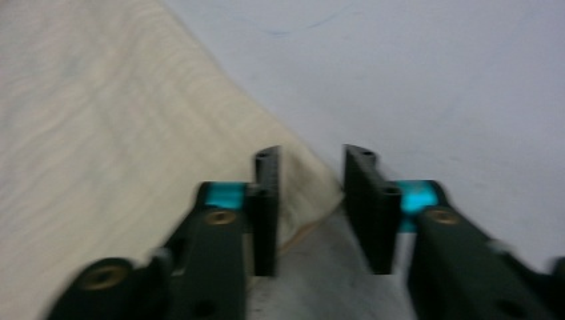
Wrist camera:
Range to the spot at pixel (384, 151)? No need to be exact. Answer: 113 mm
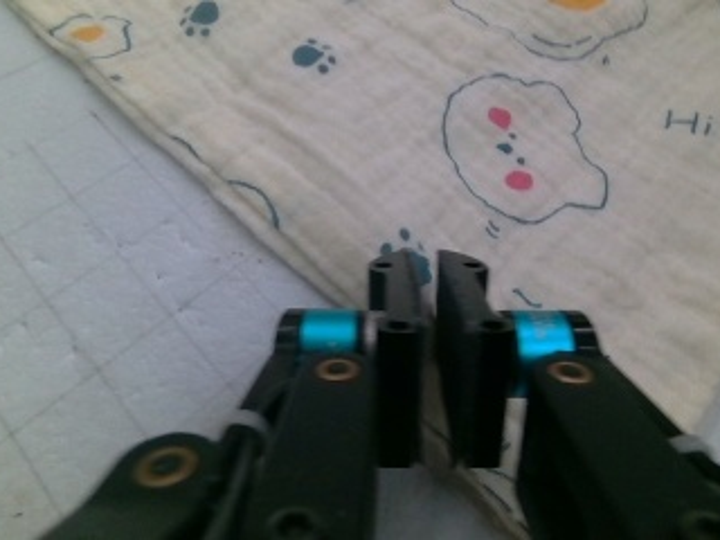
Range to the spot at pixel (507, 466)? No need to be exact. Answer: 98 mm
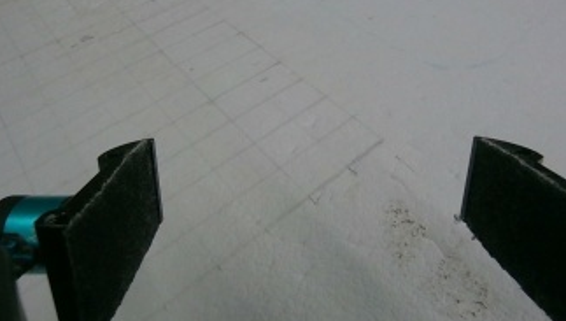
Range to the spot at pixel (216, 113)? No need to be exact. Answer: 197 mm
